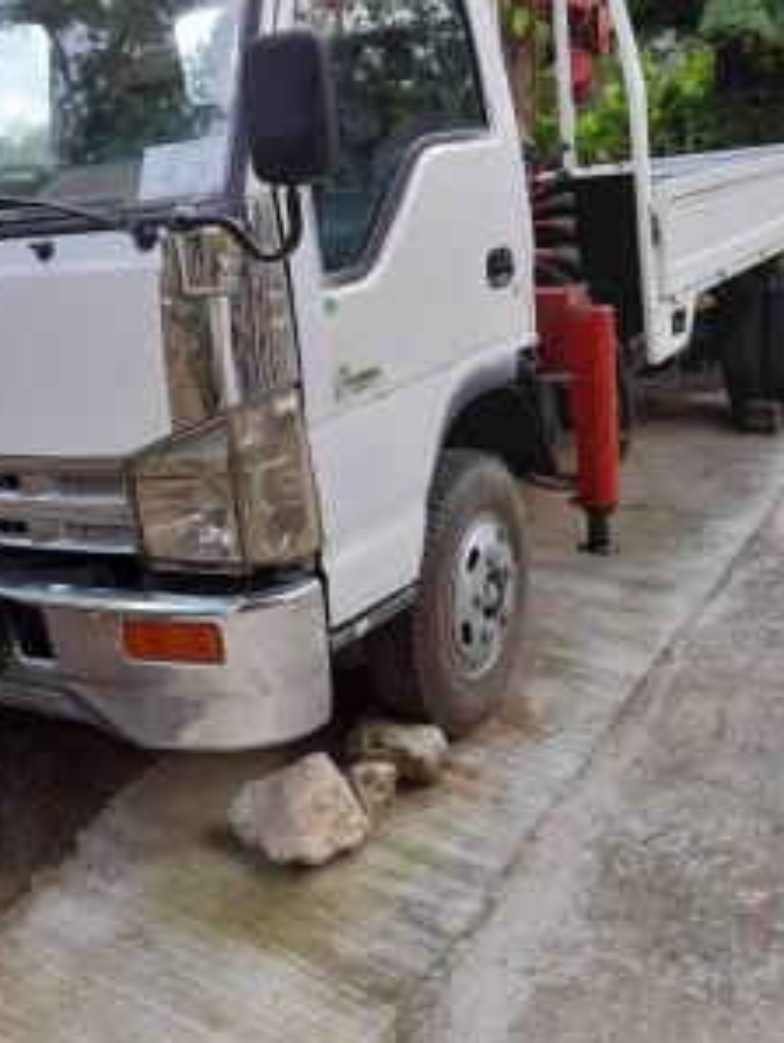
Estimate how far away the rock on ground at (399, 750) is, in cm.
287.3
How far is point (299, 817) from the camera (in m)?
2.609
